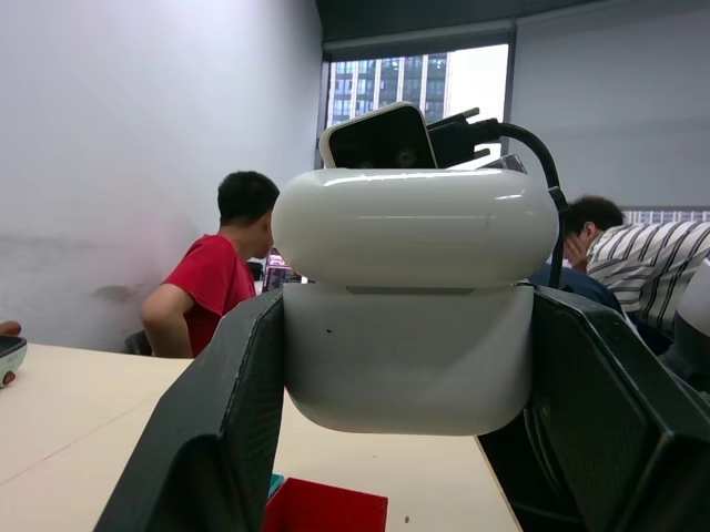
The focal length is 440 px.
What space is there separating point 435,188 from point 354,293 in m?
0.026

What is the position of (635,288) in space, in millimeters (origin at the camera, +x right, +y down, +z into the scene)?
(748, 42, 1136)

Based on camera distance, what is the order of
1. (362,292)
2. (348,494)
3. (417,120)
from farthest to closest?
(348,494) → (417,120) → (362,292)

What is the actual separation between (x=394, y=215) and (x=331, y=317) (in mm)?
25

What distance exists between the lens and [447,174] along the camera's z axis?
0.080 m

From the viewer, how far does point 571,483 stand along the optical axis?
0.074 metres

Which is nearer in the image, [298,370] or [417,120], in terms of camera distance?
[298,370]

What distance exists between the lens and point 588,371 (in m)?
0.069

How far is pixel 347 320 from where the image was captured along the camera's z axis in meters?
0.088

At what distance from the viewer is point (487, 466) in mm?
462

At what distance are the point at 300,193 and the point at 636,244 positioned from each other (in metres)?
1.347

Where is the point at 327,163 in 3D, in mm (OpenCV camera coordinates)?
(-10, -50, 200)

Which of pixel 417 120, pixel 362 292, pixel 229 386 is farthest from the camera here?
pixel 417 120

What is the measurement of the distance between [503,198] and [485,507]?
1.268ft

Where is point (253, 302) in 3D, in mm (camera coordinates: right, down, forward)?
(-20, 6, 93)

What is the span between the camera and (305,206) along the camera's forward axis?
7.9 centimetres

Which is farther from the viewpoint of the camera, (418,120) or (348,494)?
(348,494)

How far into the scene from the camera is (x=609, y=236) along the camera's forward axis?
1270mm

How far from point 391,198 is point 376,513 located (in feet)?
0.901

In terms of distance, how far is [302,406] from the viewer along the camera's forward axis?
9.1cm

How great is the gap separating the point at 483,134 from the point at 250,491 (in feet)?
0.615

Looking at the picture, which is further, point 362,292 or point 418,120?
point 418,120

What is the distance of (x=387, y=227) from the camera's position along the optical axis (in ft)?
0.258
